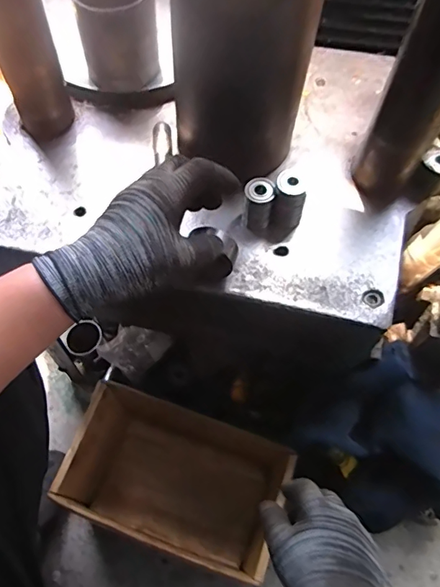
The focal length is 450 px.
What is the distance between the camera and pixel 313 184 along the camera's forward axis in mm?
536

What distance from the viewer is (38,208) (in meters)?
0.508

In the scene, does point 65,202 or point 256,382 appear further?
point 256,382

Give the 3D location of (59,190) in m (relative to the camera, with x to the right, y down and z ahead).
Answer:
(-0.183, -0.112, 0.521)

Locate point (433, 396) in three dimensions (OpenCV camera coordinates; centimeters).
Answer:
(26.8, 13.5, 58.8)

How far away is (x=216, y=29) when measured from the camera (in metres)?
0.411

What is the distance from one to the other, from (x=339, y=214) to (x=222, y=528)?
1.699 feet

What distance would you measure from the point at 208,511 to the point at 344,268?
48.2cm

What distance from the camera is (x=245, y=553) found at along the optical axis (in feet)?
2.193

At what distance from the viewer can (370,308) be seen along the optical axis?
0.464 meters

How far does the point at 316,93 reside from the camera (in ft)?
1.988

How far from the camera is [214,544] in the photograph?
686 mm

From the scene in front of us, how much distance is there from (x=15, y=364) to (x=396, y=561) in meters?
0.702

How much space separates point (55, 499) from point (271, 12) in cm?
57.8

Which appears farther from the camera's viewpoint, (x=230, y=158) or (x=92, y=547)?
(x=92, y=547)

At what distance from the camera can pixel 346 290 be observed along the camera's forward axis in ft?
1.552

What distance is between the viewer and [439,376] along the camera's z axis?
58.6 cm

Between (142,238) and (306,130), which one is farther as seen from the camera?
(306,130)

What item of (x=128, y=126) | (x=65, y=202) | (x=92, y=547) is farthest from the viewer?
(x=92, y=547)

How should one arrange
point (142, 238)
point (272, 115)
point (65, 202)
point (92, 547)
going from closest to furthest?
point (142, 238) < point (272, 115) < point (65, 202) < point (92, 547)

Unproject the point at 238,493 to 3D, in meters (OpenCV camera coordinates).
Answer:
(0.031, 0.343, 0.736)

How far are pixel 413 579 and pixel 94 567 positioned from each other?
0.526 meters

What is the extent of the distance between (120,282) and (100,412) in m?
0.362
